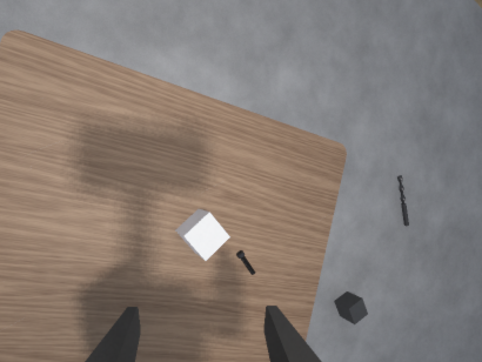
<question>How far left or right of the fingertips is the bolt in inches? Round it.</question>
<answer>2 in right</answer>
<question>pointing line of jaws within 0.4 in of the cube at (x=202, y=234)</question>
<answer>no</answer>
<question>How much more forward travel do the fingers need to be level with the drill bit in inches? Round it.</question>
<answer>11 in</answer>
<question>Lateral shift needed to align the end effector with the block at (x=350, y=307) in inches? Round it.</question>
<answer>8 in right</answer>
<question>From the fingertips, how far forward (along the gripper axis) is the block at (x=350, y=307) in inches? Round it.</question>
<answer>7 in</answer>
<question>How far forward along the gripper's pointing direction does the cube at (x=202, y=234) sit relative to the gripper's fingertips in inches? Round it.</question>
<answer>5 in</answer>
<question>What planar nudge makes the fingers point straight at point (x=269, y=74) in inches? Round it.</question>
<answer>3 in right, 5 in up</answer>
<question>Is the drill bit on the left or right of the gripper as seen in the photo?</question>
<answer>right</answer>
